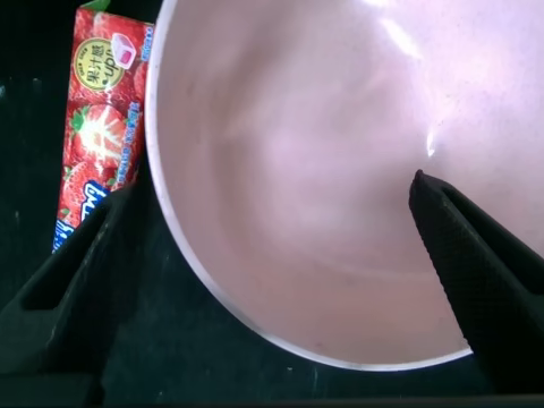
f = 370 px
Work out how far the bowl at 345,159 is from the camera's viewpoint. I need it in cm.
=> The z-distance from the camera to the bowl at 345,159 is 15.7 centimetres.
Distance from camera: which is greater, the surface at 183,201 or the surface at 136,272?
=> Measured from the camera, the farther of the surface at 183,201 and the surface at 136,272 is the surface at 136,272.
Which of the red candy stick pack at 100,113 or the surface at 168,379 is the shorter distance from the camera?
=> In this photo, of the red candy stick pack at 100,113 and the surface at 168,379, the one closer to the camera is the red candy stick pack at 100,113.
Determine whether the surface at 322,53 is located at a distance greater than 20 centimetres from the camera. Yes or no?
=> no
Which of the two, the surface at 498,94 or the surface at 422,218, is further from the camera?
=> Of the two, the surface at 498,94 and the surface at 422,218, the farther is the surface at 498,94.
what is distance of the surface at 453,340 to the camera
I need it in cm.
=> From where the picture was taken, the surface at 453,340 is about 11.7 centimetres away.
